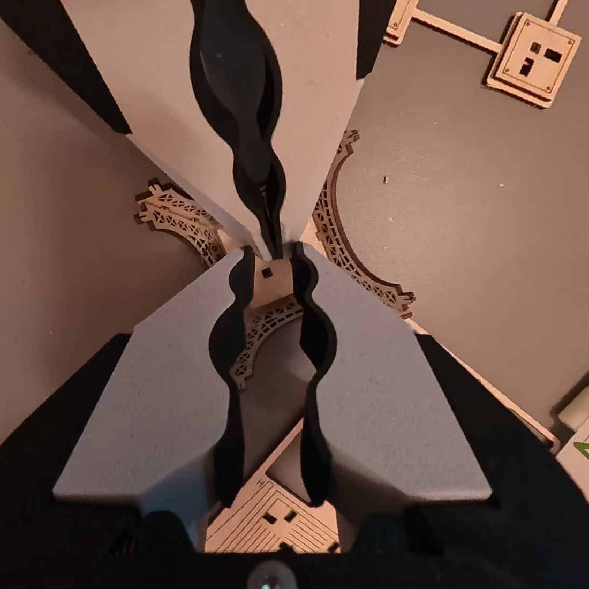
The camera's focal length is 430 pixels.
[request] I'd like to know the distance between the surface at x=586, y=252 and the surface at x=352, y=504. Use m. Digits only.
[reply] 0.152
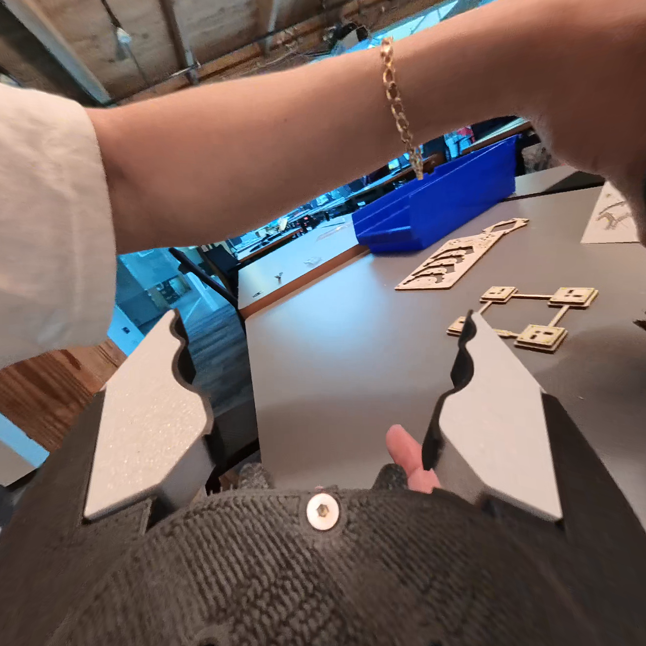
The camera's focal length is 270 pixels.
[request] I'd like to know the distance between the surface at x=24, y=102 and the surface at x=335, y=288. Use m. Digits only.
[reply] 0.447
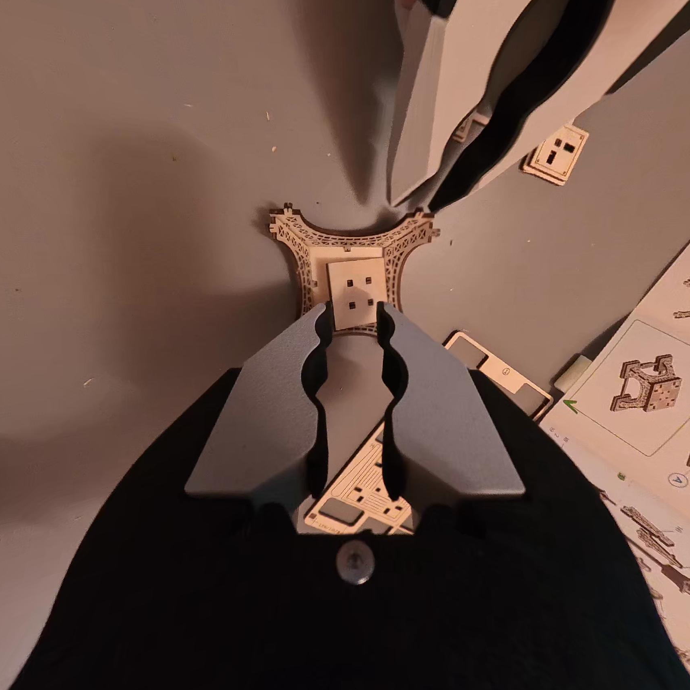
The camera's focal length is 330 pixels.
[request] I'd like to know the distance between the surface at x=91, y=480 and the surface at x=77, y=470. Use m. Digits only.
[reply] 0.010
